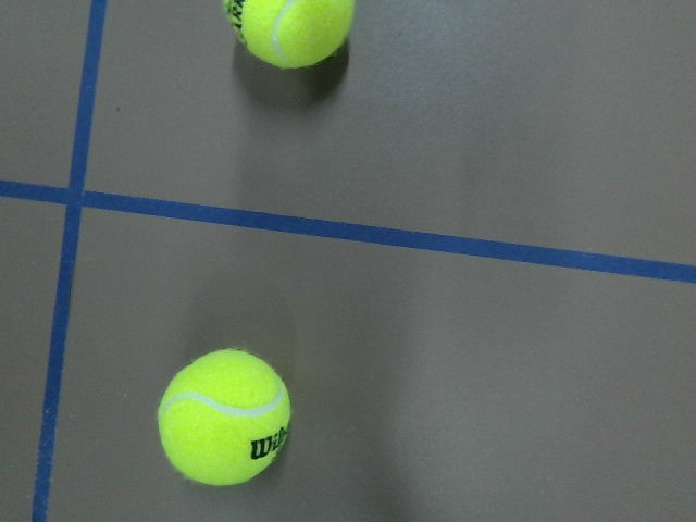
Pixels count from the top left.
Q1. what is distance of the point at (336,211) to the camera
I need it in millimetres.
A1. Close to 301 mm.

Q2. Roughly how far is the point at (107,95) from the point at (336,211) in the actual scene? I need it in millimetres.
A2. 159 mm or so.

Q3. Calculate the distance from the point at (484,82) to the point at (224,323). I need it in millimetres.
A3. 212 mm or so.

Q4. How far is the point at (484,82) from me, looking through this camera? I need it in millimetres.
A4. Maybe 294 mm.

